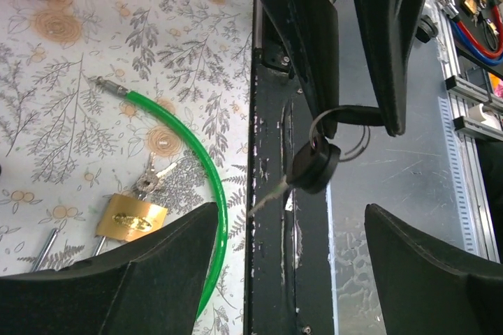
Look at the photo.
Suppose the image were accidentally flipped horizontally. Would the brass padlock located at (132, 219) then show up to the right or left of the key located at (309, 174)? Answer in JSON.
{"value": "right"}

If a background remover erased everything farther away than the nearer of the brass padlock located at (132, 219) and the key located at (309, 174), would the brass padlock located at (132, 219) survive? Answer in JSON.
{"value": "no"}

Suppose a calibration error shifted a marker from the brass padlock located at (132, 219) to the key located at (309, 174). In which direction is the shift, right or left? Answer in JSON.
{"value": "right"}

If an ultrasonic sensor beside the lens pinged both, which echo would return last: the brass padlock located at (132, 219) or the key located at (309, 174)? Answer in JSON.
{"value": "the brass padlock"}

